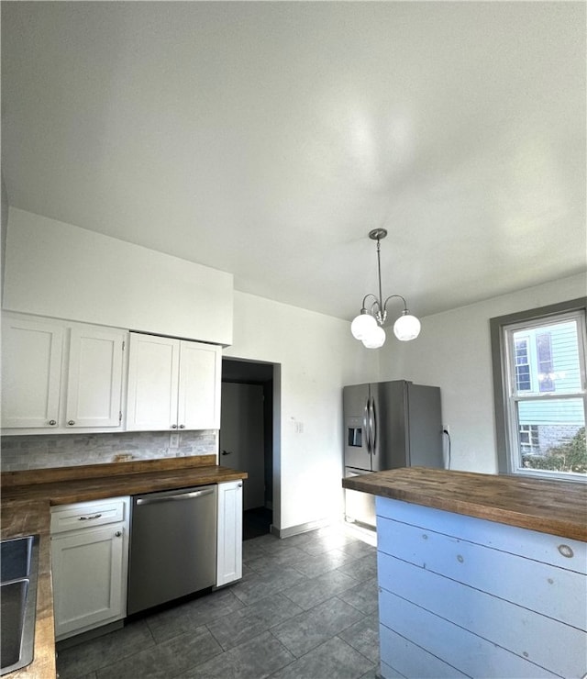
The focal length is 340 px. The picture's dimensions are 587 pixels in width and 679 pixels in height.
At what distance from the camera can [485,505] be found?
1325 mm

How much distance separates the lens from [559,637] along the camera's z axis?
1.19 meters

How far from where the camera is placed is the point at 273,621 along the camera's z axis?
7.55 ft

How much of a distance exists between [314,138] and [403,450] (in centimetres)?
310

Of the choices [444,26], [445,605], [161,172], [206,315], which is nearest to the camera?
[444,26]

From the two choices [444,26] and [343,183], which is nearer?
[444,26]

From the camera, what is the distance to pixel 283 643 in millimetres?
2094

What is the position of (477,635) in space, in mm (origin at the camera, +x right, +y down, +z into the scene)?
(747, 1201, 1393)

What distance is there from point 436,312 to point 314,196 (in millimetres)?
2929

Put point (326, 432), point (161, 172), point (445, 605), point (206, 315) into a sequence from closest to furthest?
point (445, 605) < point (161, 172) < point (206, 315) < point (326, 432)

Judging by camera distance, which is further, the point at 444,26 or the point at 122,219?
the point at 122,219

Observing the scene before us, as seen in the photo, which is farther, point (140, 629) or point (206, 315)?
point (206, 315)

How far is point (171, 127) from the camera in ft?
5.20

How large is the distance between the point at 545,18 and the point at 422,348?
3.72m

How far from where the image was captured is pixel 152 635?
215 centimetres

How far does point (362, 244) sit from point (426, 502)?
1.88m

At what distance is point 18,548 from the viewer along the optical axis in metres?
1.36

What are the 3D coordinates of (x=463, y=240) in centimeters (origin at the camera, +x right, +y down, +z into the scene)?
(130, -75, 262)

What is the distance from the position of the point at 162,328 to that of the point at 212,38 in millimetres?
2000

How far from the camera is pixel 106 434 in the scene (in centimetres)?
269

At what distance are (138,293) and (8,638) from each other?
217 centimetres

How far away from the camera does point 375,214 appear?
2270mm

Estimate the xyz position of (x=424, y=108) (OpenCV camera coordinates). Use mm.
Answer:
(565, -997, 1482)
